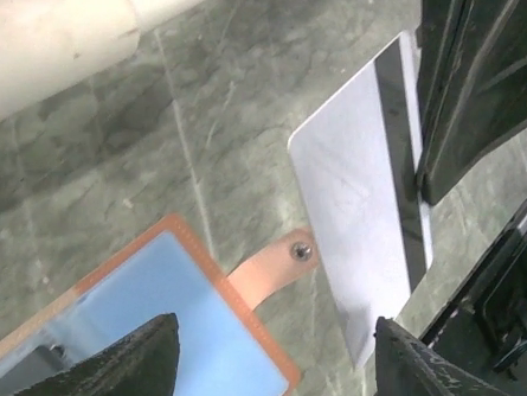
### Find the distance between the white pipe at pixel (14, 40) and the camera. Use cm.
15.1 cm

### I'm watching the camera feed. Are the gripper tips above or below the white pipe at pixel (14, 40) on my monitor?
below

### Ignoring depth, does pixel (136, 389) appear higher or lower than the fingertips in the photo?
lower

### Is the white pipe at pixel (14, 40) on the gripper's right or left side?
left

